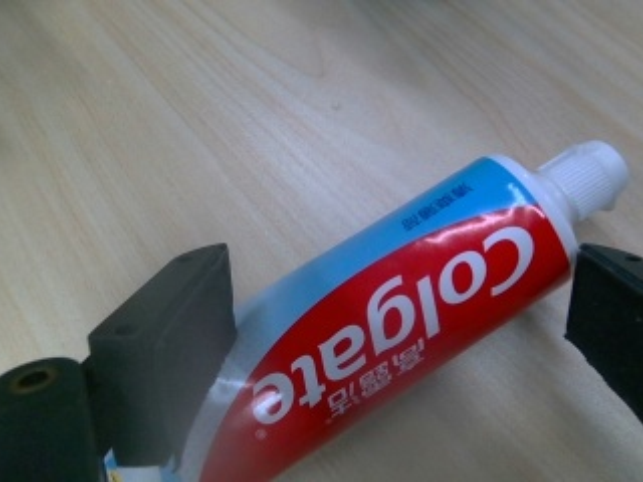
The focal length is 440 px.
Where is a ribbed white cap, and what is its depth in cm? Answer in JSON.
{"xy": [587, 171], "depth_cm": 11.2}
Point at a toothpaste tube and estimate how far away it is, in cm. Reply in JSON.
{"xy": [372, 316], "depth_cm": 9.7}
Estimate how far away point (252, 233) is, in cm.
14.2
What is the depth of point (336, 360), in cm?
9.6
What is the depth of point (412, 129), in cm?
14.5
